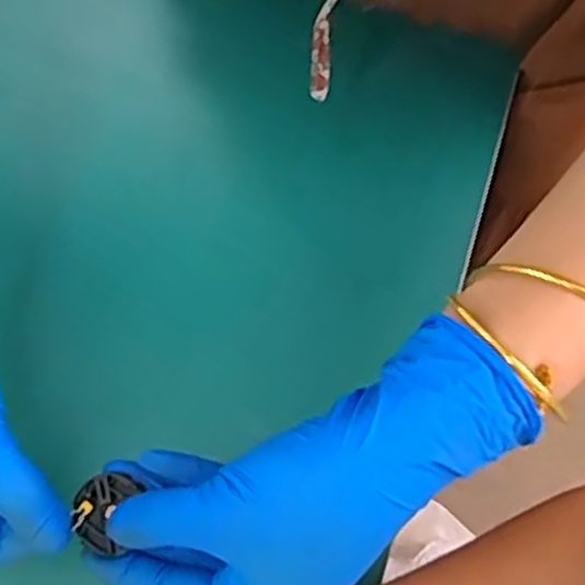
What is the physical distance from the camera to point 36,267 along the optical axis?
0.502 metres

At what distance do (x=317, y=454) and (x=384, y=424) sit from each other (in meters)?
0.024

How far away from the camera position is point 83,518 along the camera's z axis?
1.071ft

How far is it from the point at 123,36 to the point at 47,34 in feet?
0.163

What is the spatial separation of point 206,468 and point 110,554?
50mm

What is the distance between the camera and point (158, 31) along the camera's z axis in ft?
1.851

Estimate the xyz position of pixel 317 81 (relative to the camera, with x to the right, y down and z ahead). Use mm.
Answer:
(11, -104, 426)

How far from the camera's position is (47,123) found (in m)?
0.540

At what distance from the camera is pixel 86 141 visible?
538 millimetres

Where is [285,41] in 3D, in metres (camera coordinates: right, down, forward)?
(-0.006, -0.167, 0.569)

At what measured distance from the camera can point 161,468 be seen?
0.328m

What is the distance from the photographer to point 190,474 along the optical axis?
329 millimetres

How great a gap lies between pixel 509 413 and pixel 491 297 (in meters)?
0.045

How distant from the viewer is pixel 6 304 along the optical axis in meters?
0.489

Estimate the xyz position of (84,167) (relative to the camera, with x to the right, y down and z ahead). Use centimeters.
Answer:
(-13.3, -7.9, 53.0)

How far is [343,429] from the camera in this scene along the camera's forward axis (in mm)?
275
